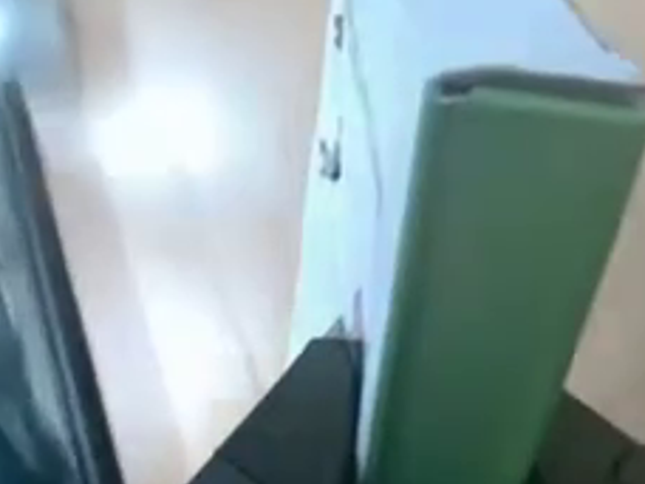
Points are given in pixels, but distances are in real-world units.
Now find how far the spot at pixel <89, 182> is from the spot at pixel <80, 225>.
roughly 0.017 m
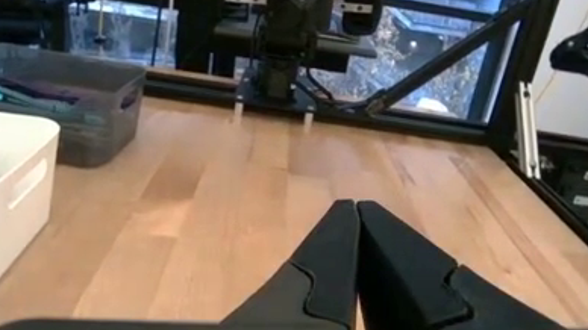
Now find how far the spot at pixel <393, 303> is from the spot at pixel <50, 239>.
roughly 0.378 m
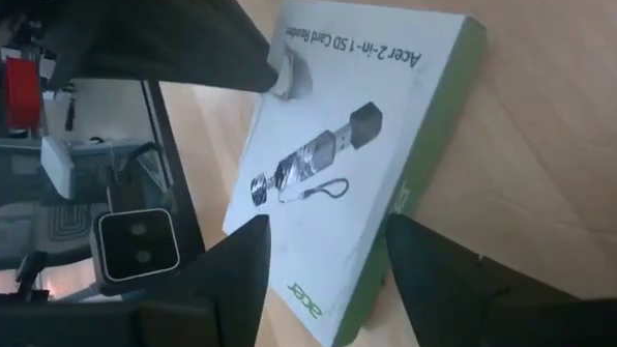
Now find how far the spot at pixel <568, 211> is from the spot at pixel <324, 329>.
roughly 0.084 m
